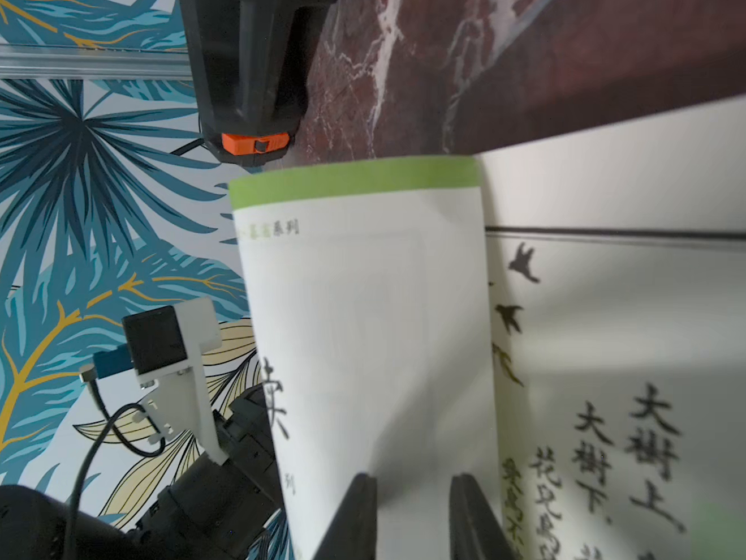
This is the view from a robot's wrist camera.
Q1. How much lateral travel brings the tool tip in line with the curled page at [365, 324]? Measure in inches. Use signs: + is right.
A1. -0.5

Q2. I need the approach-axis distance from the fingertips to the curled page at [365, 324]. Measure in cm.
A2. 1.9

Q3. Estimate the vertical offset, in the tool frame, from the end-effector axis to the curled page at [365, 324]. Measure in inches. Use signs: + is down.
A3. -1.4

